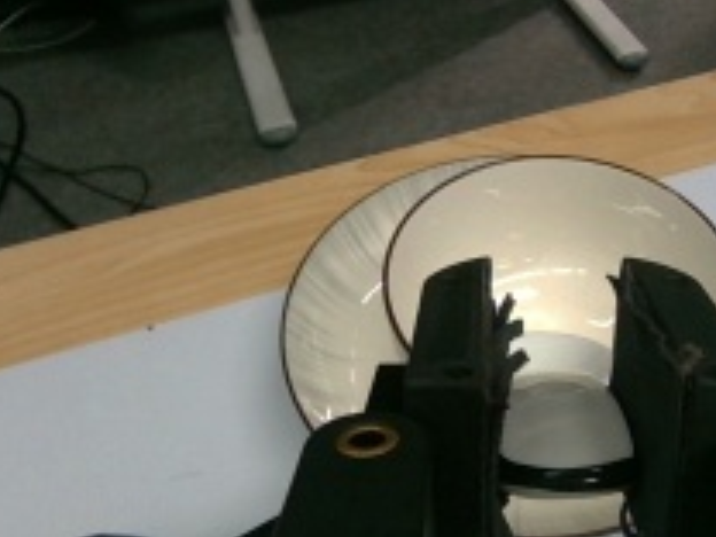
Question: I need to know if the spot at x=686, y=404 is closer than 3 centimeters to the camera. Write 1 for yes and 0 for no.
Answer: 0

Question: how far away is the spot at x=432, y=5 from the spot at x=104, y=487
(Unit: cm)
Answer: ~165.4 centimeters

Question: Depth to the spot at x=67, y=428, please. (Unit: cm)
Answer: ~30.4 centimeters

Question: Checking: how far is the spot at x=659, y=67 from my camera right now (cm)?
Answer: ~147.9 centimeters

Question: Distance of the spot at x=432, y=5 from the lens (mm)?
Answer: ~1763 millimeters

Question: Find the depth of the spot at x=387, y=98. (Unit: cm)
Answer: ~153.7 centimeters

